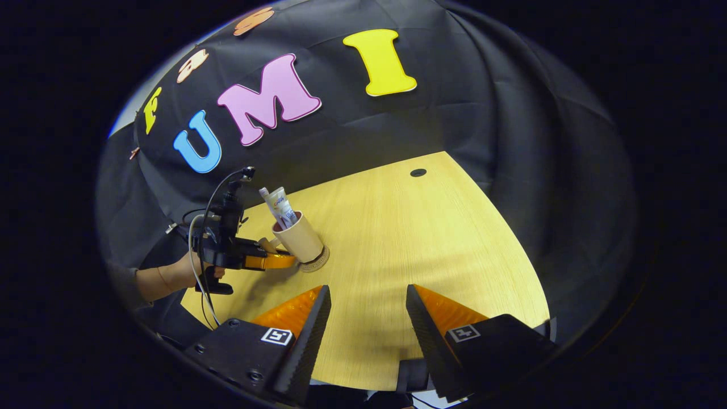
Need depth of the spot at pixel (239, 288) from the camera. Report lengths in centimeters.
37.8 cm.

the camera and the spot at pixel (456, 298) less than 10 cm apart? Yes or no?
No.

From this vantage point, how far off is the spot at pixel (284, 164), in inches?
27.3 in.

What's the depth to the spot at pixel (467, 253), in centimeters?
26.3 cm.

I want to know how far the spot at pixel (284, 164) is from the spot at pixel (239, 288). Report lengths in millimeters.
565 mm.

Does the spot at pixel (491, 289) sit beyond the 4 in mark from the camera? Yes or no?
Yes.

